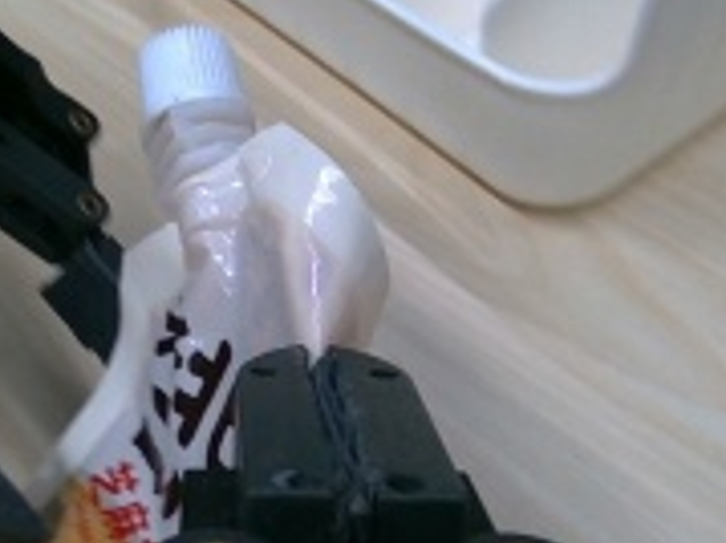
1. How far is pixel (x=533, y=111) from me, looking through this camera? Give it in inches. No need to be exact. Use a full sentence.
Looking through the camera, pixel (x=533, y=111) is about 9 in away.
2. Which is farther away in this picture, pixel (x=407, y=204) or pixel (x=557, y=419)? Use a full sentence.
Depth comparison of pixel (x=407, y=204) and pixel (x=557, y=419): the farther is pixel (x=407, y=204).
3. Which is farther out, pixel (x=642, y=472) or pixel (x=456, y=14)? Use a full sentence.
Comparing pixel (x=642, y=472) with pixel (x=456, y=14), the object at greater depth is pixel (x=456, y=14).
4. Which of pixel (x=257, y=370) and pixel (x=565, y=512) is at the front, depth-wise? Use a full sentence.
Between pixel (x=565, y=512) and pixel (x=257, y=370), the nearer to the camera turns out to be pixel (x=257, y=370).
